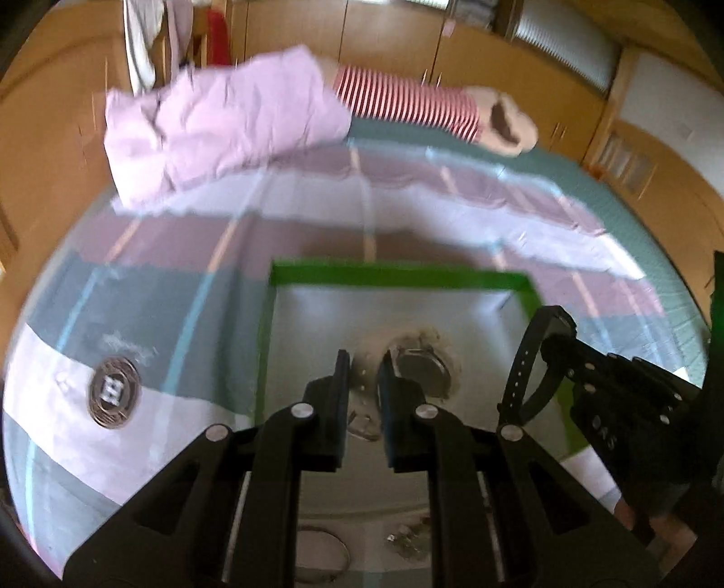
How far into the scene is the surface at (555, 268), counting from the camera?
Close to 16.0 inches.
How far do you reckon the surface at (185, 239) is from the surface at (140, 389)?
Approximately 8.6 inches.
What's the distance to the surface at (191, 280) from the camera position?
11.4 inches from the camera.
Is the surface at (223, 280) or is the surface at (142, 403) the farther one from the camera?
The surface at (223, 280) is farther.
The surface at (223, 280) and the surface at (155, 333): distance?
It's about 4.0 inches.
The surface at (185, 239) vs the surface at (140, 389), which is nearer the lens?
The surface at (140, 389).
Measure the straight-line distance from the surface at (142, 403) to the surface at (191, 280).
About 6.2 inches.
